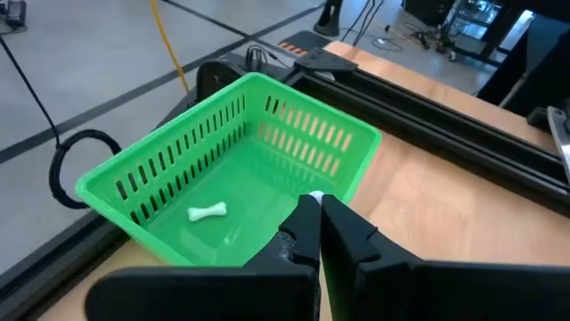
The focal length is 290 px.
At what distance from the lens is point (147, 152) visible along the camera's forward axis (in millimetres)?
159

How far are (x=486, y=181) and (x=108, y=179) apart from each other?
306 mm

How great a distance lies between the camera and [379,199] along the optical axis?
23.2 cm

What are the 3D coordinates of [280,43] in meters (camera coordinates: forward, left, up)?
(2.324, 0.051, 0.973)

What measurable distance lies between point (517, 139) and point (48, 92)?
1.90 meters

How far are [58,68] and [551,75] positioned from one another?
2111 millimetres

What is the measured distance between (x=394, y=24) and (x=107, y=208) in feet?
12.16

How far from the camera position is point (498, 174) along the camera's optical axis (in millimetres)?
266

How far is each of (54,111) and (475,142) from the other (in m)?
1.72

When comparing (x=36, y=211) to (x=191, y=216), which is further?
(x=36, y=211)

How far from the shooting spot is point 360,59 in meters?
0.42

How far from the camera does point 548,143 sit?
34.1cm

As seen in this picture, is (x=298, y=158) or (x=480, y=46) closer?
(x=298, y=158)

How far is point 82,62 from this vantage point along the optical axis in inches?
66.56

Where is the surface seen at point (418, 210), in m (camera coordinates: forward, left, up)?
(0.231, -0.105, -0.038)

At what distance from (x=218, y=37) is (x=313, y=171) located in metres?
2.33

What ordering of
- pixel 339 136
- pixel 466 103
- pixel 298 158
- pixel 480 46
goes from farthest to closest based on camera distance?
pixel 480 46, pixel 466 103, pixel 298 158, pixel 339 136

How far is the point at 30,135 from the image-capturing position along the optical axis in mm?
1256

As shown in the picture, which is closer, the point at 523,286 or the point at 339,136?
the point at 523,286

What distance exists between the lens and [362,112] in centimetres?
30.3

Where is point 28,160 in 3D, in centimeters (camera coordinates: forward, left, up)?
(117.1, 106.2, 1.3)

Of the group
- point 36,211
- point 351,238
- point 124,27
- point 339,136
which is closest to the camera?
point 351,238

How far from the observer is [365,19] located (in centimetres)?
292.9
